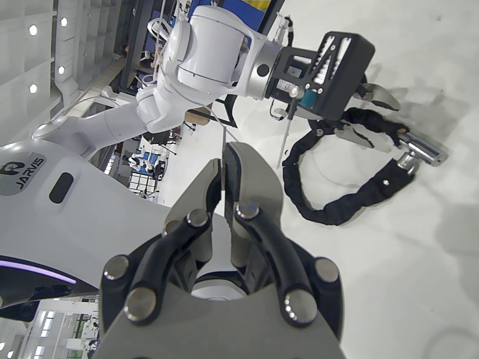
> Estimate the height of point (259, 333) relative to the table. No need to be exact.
26 cm
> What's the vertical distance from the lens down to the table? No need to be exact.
30 cm
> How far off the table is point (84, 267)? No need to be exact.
34 cm
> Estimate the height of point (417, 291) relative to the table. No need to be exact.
0 cm
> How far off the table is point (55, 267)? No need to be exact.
38 cm
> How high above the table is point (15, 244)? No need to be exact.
43 cm
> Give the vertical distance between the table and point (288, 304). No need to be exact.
26 cm
